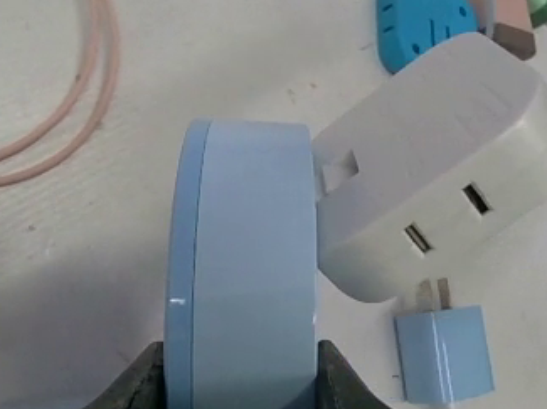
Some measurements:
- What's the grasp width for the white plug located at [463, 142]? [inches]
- 2.0 in.
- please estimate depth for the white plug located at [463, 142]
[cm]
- 11.7 cm.
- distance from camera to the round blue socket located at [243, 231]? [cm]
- 12.2 cm.
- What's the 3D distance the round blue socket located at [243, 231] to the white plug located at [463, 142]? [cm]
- 4.3 cm.
